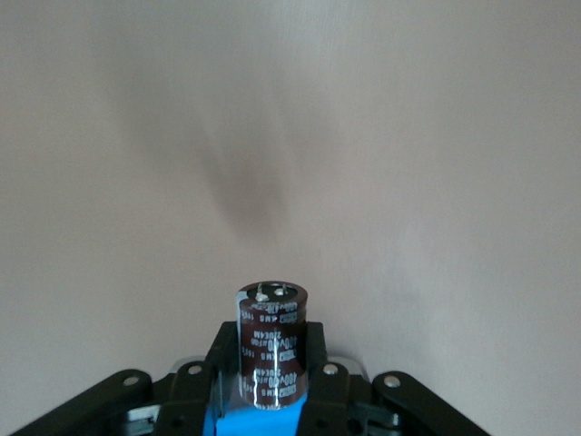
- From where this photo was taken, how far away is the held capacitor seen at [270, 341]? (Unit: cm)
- Approx. 14 cm.
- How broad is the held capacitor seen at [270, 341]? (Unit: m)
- Approx. 0.03 m.
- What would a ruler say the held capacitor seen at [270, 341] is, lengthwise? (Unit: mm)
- Approx. 52 mm.
